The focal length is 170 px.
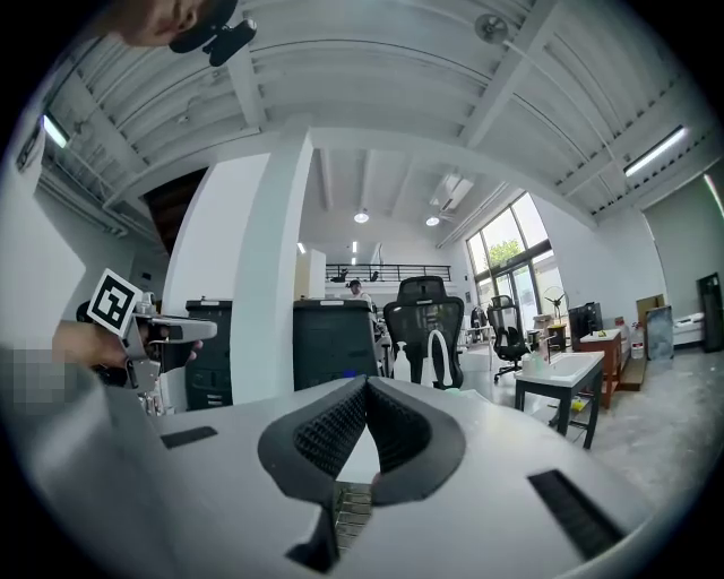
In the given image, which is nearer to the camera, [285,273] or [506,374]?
[285,273]

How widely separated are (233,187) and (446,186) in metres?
5.607

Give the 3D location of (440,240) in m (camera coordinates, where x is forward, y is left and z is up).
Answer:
(7.037, -3.283, 2.266)

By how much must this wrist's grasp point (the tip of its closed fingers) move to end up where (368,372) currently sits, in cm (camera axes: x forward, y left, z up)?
(87.4, -2.1, -43.7)

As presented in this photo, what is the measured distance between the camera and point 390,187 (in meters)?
5.696

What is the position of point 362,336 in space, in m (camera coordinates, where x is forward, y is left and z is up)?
(1.031, 0.021, -0.275)

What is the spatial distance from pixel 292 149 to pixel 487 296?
6.774 metres

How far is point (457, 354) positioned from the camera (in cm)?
113.1

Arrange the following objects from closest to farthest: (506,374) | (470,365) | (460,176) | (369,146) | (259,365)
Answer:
1. (259,365)
2. (369,146)
3. (506,374)
4. (470,365)
5. (460,176)

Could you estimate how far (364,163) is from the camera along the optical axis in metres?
4.799

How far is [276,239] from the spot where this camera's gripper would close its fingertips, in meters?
0.809

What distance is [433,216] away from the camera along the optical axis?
5.895 m

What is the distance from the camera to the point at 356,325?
1037 mm

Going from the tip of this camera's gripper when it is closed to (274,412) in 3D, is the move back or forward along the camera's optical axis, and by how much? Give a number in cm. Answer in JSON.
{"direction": "back", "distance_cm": 4.7}

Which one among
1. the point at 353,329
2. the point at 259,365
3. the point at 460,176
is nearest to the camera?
the point at 259,365

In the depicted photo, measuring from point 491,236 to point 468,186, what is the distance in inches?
77.17

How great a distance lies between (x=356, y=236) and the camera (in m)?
6.806

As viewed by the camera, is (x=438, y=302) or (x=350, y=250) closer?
(x=438, y=302)

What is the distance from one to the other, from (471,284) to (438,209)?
3.197 metres

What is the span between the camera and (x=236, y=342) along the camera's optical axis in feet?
1.999

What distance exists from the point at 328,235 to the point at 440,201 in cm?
437.0

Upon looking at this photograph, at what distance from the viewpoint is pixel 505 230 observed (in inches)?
179.99

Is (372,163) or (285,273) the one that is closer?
(285,273)

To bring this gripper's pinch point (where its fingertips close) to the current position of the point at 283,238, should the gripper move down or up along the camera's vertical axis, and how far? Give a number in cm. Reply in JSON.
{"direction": "up", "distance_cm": 30.8}

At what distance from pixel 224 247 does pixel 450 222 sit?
23.854ft

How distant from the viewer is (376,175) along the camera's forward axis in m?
5.227

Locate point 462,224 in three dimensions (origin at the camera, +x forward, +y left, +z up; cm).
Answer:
(566.9, -357.9, 250.9)
